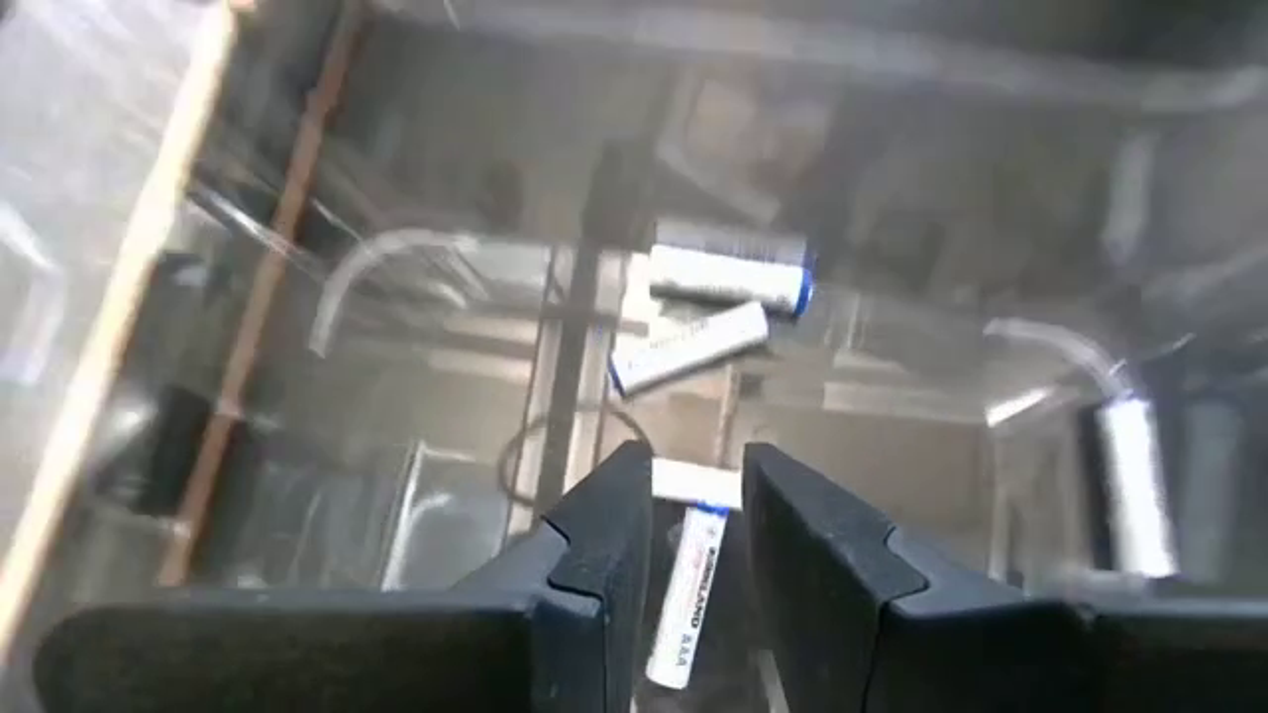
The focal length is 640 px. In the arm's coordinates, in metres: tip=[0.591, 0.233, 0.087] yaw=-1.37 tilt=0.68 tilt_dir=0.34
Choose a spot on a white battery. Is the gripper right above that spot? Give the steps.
White battery: pixel (680, 583)
Spot straight below the gripper: (707, 510)
Offset right in the picture ~ -0.007 m
Offset up in the picture ~ -0.019 m
Picture right, in the arm's axes = (cos(yaw), sin(yaw)) = (cos(-1.37), sin(-1.37)) = (0.199, -0.980)
Picture up, in the arm's axes = (-sin(yaw), cos(yaw)) = (0.980, 0.199)
Move = offset right * picture right + offset up * picture up = -0.007 * (0.199, -0.980) + (-0.019) * (0.980, 0.199) = (-0.020, 0.003) m
New position = tip + move = (0.591, 0.233) + (-0.020, 0.003) = (0.571, 0.236) m
Distance to move = sqrt((-0.020)**2 + 0.003**2) = 0.02022 m
Lined up (within 0.02 m)? 0.02022 >= 0.02, so no
